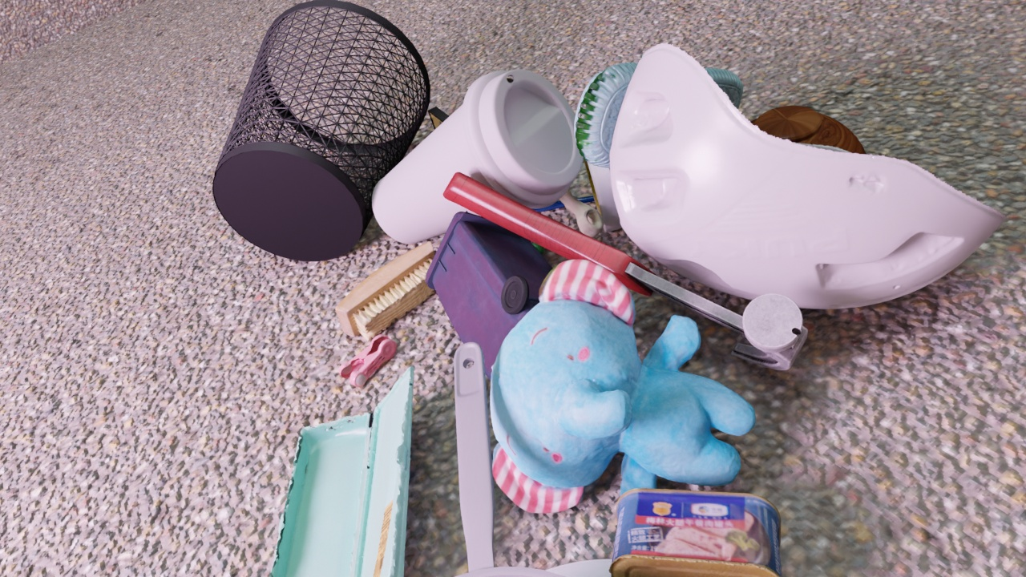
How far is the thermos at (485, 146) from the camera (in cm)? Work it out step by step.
Edge pixels: (372, 196), (575, 139)
Real span across the view ~ 21.1 cm
Span in the image = sqrt((575 - 372)**2 + (196 - 139)**2) = 211 px
Focal length ~ 740 px
Depth = focal length * real span / span in the image = 740 * 21.1 / 211 = 74.0 cm
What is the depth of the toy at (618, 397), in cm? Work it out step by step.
Edge pixels: (489, 409), (753, 409)
Real span across the view ~ 17.8 cm
Span in the image = 753 - 489 = 264 px
Depth = focal length * real span / span in the image = 740 * 17.8 / 264 = 49.9 cm
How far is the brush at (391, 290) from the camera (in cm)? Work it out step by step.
Edge pixels: (338, 317), (435, 249)
Real span across the view ~ 11.7 cm
Span in the image = sqrt((435 - 338)**2 + (317 - 249)**2) = 118 px
Depth = focal length * real span / span in the image = 740 * 11.7 / 118 = 73.4 cm
